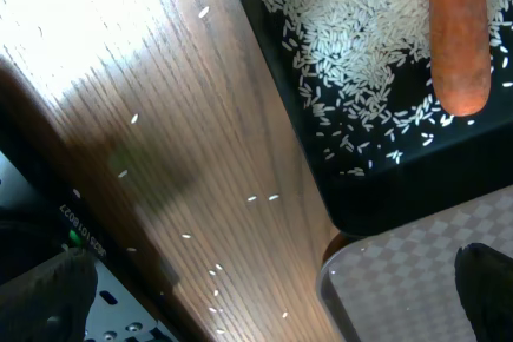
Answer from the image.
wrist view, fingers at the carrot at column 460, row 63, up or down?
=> up
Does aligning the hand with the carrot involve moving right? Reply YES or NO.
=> YES
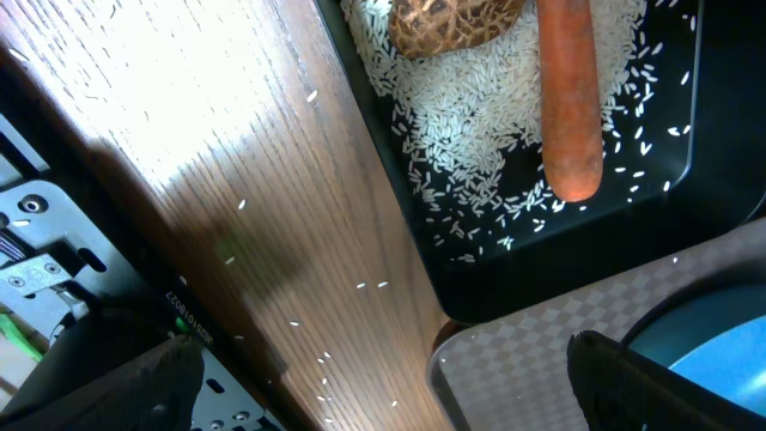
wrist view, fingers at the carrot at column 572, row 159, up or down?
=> up
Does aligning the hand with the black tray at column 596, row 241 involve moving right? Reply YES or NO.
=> YES
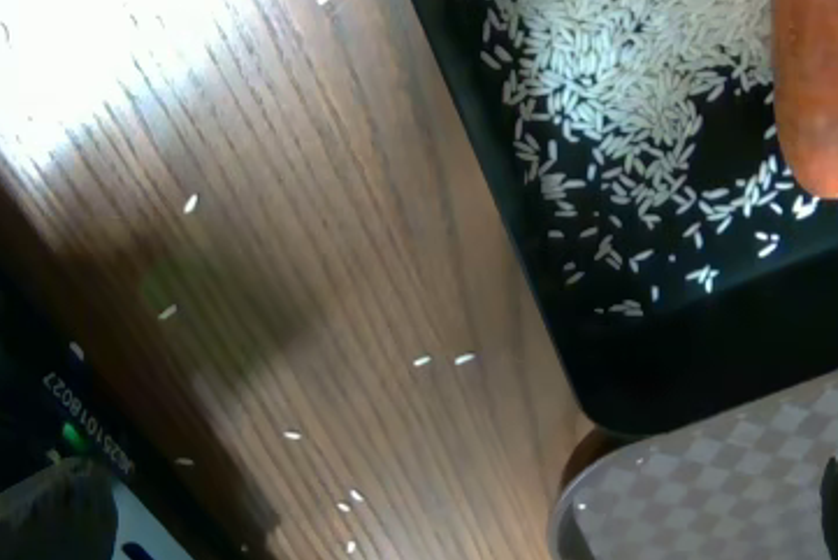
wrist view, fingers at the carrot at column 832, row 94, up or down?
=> up
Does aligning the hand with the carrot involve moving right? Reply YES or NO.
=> YES
